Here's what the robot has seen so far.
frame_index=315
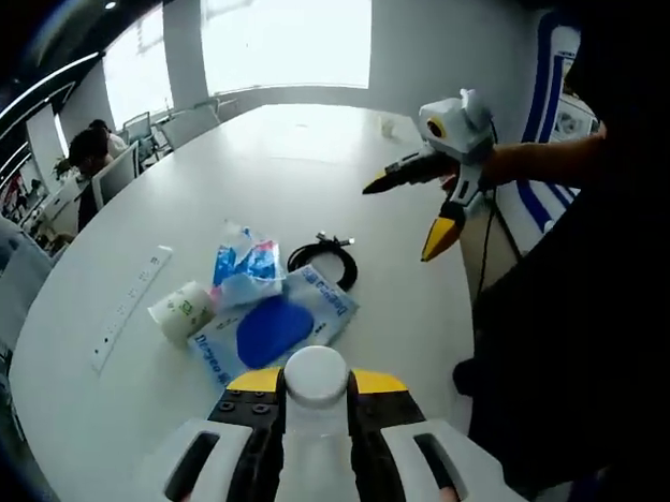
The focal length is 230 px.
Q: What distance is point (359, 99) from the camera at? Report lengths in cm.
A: 177.8
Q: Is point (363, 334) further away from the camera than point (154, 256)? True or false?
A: false
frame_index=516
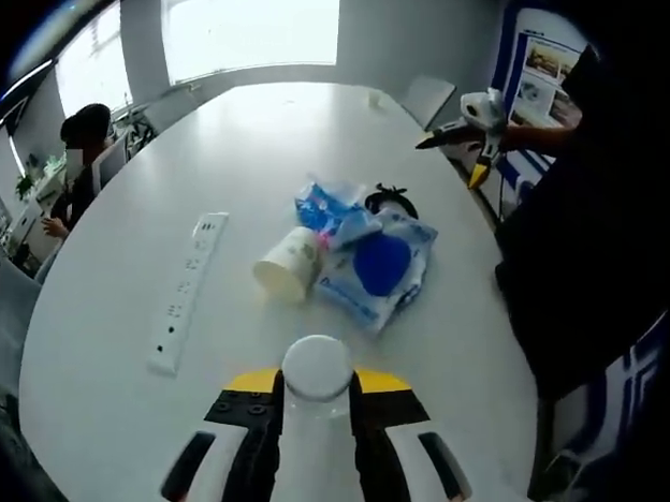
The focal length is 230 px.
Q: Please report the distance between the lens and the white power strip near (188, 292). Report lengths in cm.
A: 31.8
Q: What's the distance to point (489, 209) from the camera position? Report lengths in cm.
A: 174.4
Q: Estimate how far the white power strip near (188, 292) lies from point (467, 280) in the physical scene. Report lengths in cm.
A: 47.6
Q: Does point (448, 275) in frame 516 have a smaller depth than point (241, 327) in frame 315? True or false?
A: false
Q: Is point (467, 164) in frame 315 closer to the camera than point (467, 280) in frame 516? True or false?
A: true
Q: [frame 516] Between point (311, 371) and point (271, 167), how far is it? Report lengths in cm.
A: 52.5
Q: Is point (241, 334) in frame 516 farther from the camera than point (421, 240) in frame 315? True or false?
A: false
